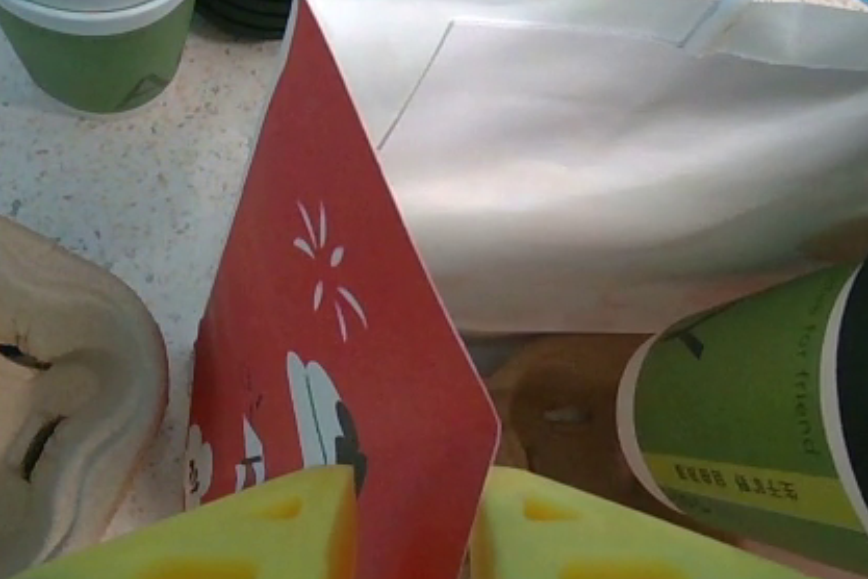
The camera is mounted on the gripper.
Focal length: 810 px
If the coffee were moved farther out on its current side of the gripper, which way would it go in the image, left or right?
right

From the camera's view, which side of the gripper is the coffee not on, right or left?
left

